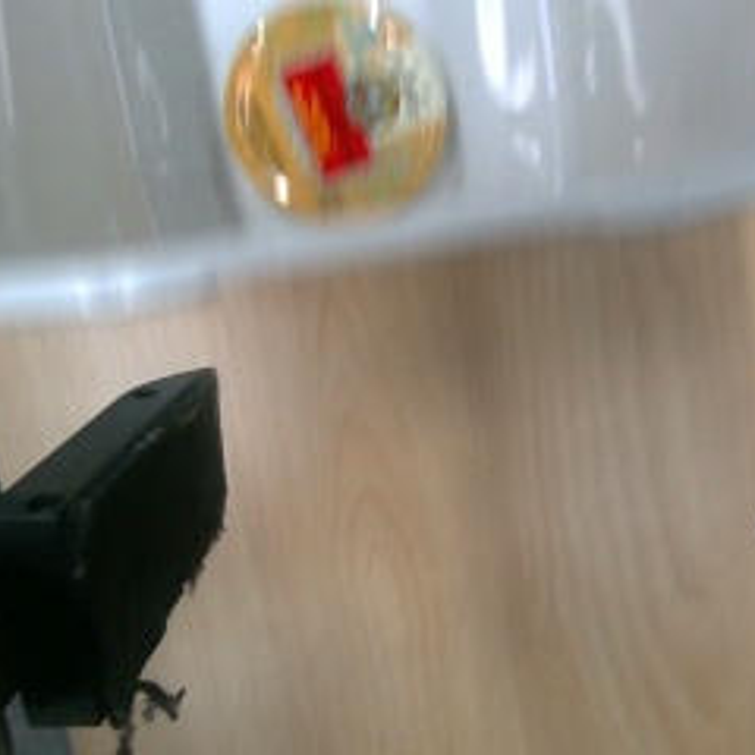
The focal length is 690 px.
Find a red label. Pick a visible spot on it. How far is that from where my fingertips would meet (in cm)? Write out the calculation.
Where the fingertips would meet: at (483, 416), depth ≈ 11.2 cm
Red label: at (335, 136), depth ≈ 23.0 cm
Ahead = object depth − fingertip depth = 23.0 − 11.2 = 11.8 cm
Right of the fingertips ≈ -4.1 cm
Down from the fingertips ≈ -8.7 cm
Distance = √(ahead² + right² + down²) = √(11.8² + (-4.1)² + (-8.7)²) = 15.2 cm
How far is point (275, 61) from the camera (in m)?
0.226
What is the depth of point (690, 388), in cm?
27.1
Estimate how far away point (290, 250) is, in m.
0.244
